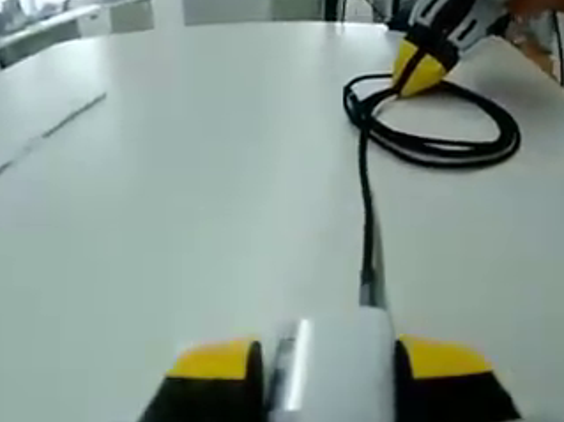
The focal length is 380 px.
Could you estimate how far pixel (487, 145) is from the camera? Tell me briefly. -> Close to 24.2 cm.
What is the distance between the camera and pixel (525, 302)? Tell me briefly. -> 14.1 cm from the camera.
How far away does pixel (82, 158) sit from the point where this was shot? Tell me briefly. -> Roughly 28.9 cm from the viewpoint.
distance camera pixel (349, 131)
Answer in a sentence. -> That's 28.7 cm.
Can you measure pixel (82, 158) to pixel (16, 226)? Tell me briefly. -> About 9.4 cm.
